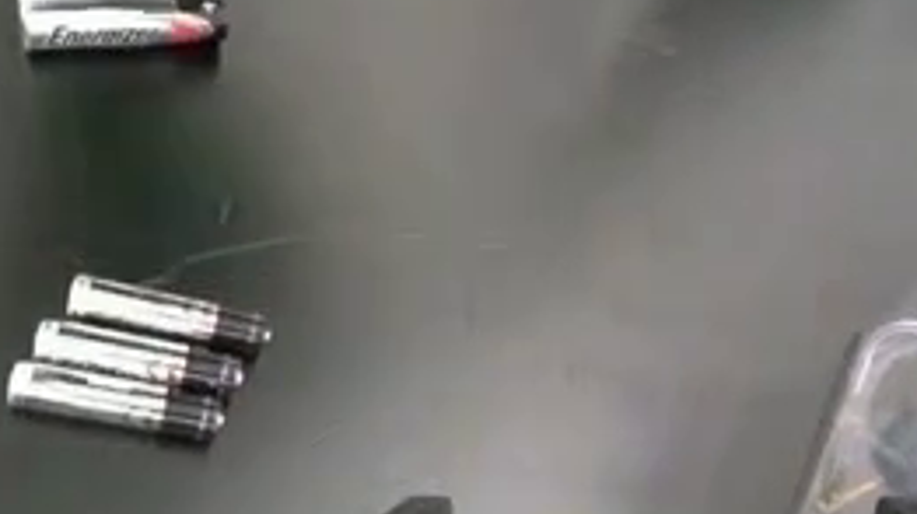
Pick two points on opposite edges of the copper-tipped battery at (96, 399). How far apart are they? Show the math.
Real size ≈ 4.5 cm
Endpoints: (13, 384), (223, 423)
Apparent size = √((223 − 13)² + (423 − 384)²) = 214 px
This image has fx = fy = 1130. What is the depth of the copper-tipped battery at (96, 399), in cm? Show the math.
Depth = focal length × real size / apparent size = 1130 × 4.5 / 214 = 23.8 cm
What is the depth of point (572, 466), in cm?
28.8
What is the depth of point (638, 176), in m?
0.336
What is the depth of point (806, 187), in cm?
35.9
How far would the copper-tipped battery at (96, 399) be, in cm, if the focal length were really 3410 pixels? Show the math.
Depth = focal length × real size / apparent size = 3410 × 4.5 / 214 = 71.7 cm
